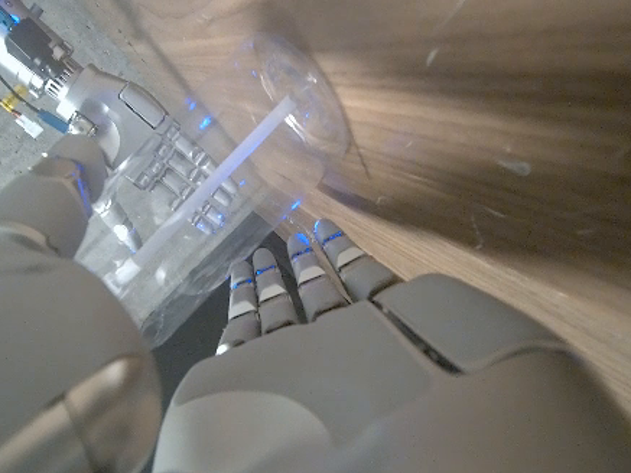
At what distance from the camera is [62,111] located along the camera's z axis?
0.956 ft

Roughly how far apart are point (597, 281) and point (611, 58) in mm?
65

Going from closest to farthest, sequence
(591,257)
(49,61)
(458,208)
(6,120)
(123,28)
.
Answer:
(591,257), (458,208), (49,61), (123,28), (6,120)

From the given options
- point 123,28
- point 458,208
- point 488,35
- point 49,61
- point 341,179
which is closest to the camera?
point 488,35

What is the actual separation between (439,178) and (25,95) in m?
0.377

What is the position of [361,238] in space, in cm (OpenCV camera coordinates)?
(3.4, 0.2, 26.5)

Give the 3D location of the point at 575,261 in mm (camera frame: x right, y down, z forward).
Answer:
(75, 7, 107)

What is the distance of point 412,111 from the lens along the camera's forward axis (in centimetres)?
11.3

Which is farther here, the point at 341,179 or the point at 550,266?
the point at 341,179

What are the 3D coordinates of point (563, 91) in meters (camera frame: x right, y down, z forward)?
(0.049, -0.027, 0.075)

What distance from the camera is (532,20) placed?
0.070 metres

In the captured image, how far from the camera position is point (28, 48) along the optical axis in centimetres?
24.6

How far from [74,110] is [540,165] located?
1.220ft

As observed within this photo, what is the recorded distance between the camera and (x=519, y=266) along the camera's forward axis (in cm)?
13.0

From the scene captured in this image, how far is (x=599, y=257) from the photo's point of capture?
99 mm

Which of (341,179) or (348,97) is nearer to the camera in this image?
(348,97)

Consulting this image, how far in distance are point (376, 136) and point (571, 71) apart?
7.4cm

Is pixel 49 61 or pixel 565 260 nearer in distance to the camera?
pixel 565 260

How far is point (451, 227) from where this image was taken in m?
0.146

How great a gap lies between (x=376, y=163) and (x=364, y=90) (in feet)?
0.129

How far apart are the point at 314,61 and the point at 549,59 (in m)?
0.086

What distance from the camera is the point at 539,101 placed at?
8.0 cm

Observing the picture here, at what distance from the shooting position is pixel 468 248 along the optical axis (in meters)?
0.148
